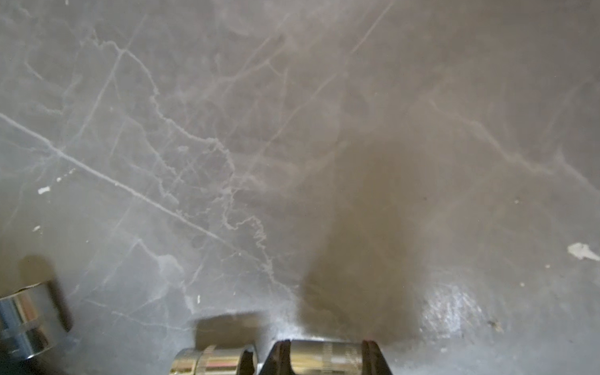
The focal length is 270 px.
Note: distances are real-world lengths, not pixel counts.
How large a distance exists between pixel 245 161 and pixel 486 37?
90mm

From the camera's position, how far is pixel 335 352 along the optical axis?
85 millimetres

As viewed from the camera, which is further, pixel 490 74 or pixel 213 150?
pixel 213 150

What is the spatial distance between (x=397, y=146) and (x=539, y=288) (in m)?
0.07

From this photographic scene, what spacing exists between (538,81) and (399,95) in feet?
0.14

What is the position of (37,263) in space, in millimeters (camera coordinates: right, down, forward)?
(-120, 33, 130)

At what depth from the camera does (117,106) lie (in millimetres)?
115

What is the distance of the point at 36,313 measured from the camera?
11.9 centimetres

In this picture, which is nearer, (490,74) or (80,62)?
(490,74)

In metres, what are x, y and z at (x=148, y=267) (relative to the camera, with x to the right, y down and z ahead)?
(-0.065, 0.032, 0.118)

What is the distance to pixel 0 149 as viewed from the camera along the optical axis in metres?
0.13

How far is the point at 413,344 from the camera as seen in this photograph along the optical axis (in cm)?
9.8

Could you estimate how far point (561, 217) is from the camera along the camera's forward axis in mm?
84

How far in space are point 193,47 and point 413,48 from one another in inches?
3.11

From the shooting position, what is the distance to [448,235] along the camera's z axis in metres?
0.09

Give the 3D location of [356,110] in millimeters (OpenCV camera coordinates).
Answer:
(20, -25, 95)

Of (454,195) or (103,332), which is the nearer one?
(454,195)

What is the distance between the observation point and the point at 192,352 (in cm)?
10.8

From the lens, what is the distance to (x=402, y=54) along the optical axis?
91 millimetres

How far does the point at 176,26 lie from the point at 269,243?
0.08 metres

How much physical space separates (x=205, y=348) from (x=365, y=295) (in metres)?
0.07
